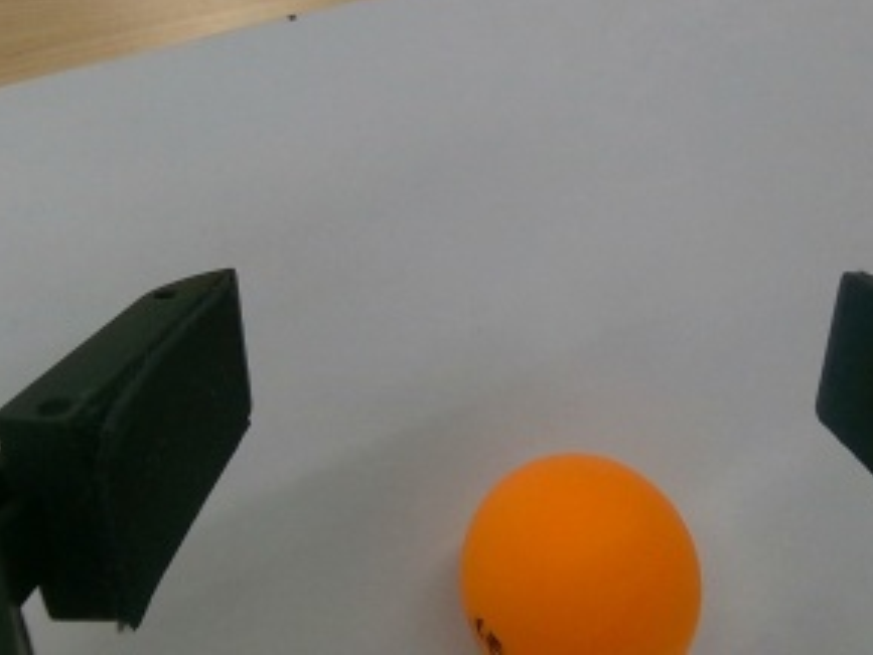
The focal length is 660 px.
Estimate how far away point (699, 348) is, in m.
0.165
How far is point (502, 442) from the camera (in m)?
0.146
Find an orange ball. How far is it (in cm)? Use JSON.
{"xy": [578, 556], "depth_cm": 9.9}
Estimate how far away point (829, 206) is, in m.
0.199
